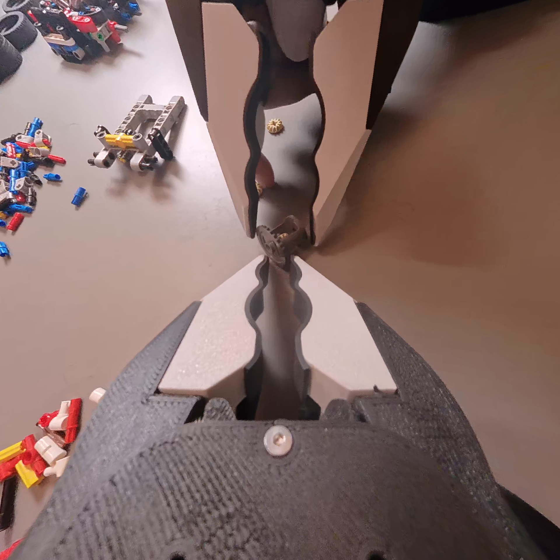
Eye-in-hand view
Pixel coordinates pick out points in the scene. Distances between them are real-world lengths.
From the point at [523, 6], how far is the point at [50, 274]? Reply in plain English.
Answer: Estimated: 43.0 cm.
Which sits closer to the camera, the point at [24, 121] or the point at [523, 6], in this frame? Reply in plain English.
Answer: The point at [523, 6], it seems.
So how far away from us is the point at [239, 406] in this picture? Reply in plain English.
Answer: I'd say 13.5 cm.
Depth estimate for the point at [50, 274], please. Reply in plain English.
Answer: Approximately 18.1 cm.
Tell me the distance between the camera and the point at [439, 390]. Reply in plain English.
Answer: Somewhere near 6.4 cm.
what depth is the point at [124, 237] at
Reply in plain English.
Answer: It's about 18.1 cm away.
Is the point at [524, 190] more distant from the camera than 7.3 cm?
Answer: Yes
